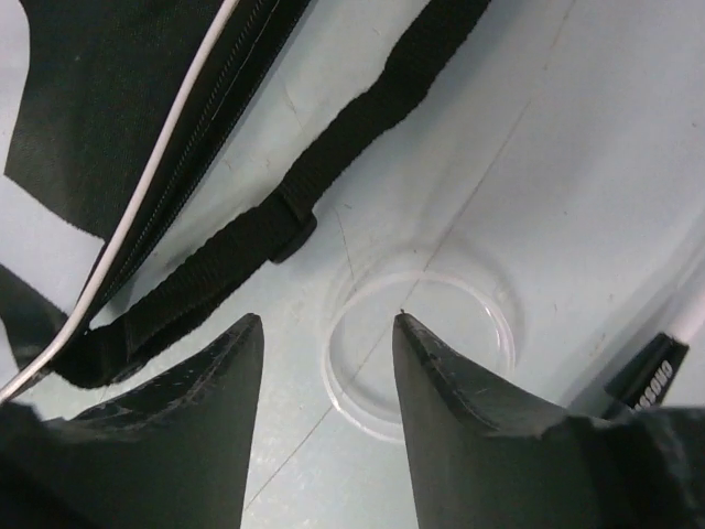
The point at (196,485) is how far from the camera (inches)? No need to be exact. ~3 inches
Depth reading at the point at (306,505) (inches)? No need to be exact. ~8 inches
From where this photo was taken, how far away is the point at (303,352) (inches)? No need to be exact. ~7 inches
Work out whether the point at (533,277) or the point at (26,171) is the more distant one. the point at (533,277)
